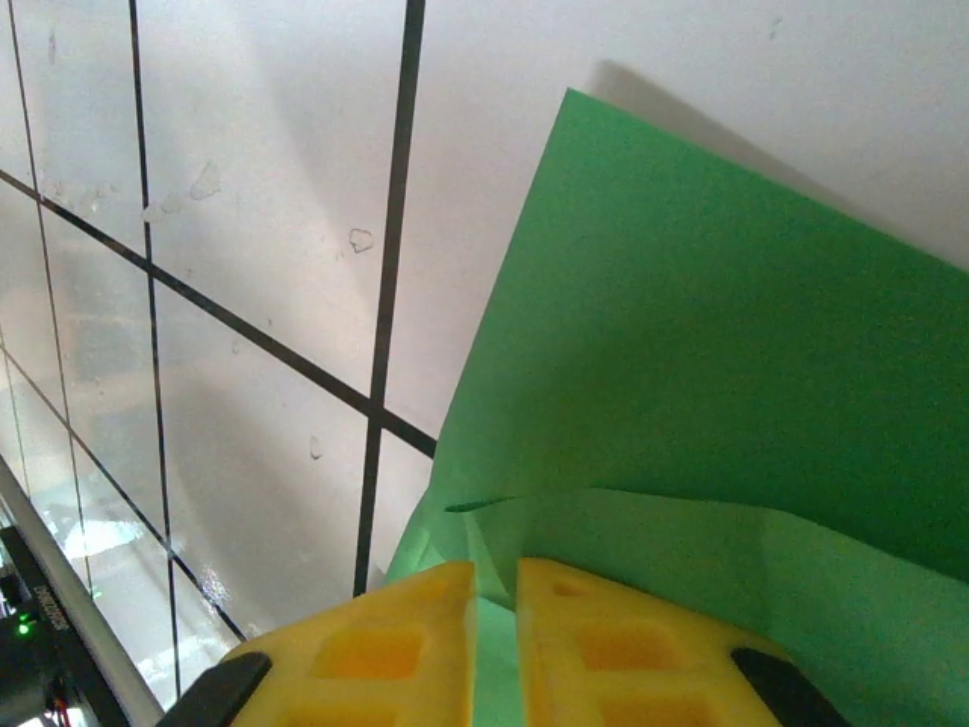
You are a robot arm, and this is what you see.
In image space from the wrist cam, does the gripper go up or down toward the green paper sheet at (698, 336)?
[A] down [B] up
B
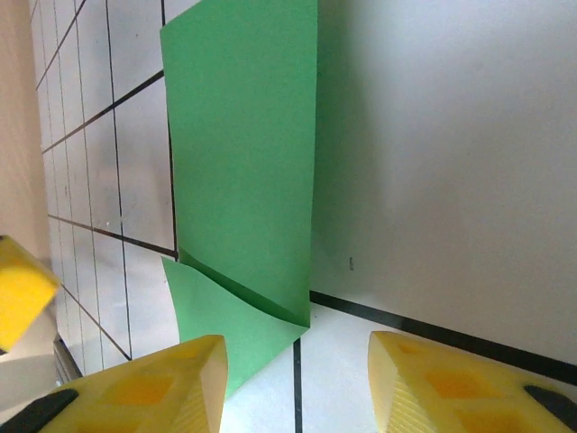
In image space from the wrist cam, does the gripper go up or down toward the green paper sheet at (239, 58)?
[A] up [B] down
A
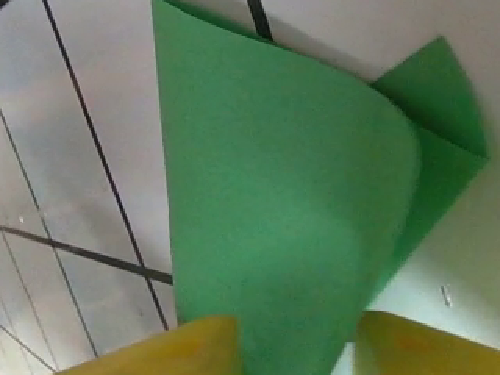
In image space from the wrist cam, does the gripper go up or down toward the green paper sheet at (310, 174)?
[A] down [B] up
B
